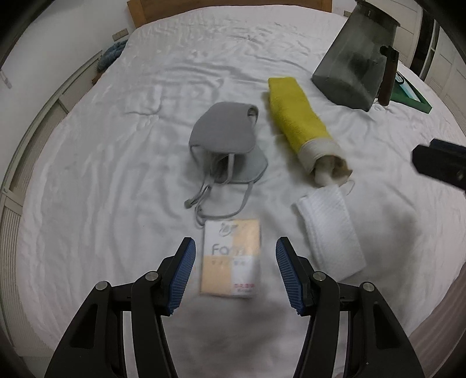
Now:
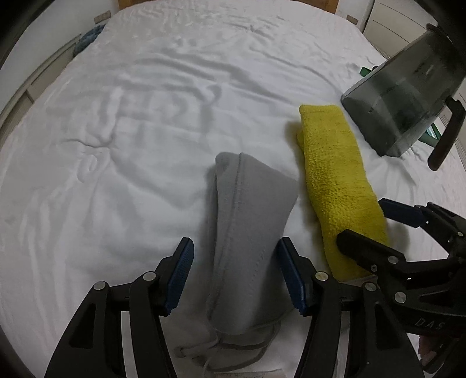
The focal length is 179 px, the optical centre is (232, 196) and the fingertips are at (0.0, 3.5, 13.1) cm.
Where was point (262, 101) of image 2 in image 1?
[248, 83]
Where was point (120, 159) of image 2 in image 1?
[165, 116]
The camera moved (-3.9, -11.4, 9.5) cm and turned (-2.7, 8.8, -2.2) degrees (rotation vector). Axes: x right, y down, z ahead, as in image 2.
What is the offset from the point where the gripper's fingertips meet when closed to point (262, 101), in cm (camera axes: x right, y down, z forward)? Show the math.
In image 1: (248, 83)
Lens distortion: large, but it has little effect on this depth
Without the rotation = (248, 83) rotated by (2.7, -8.8, 2.2) degrees = (225, 71)
Parallax in x = 225 - 262 = -37 px
Pixels from centre = 225 - 232 = -7 px
Depth = (focal length * move right - pixels from centre * move ahead) / parallax = (179 * (-3.9) - (-7) * 9.5) / (-37) = (-698.1 - (-66.5)) / (-37) = -631.6 / (-37) = 17.1 cm
Right of the camera: about 3.2 cm
Down from the camera: about -10.2 cm
From the fingertips = (right, down, depth) - fingertips = (3.2, -10.2, 17.1) - (0.0, 3.5, 13.1) = (3.2, -13.7, 4.0) cm
Between the fingers? no
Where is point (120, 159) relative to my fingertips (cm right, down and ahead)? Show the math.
In image 1: (165, 116)
Lens distortion: too large to triangulate
Depth: about 13.8 cm
Right of the camera: about -10.3 cm
Down from the camera: about -3.4 cm
From the fingertips = (right, down, depth) - fingertips = (-10.3, -3.4, 13.8) - (0.0, 3.5, 13.1) = (-10.3, -6.9, 0.7) cm
Between the fingers? no
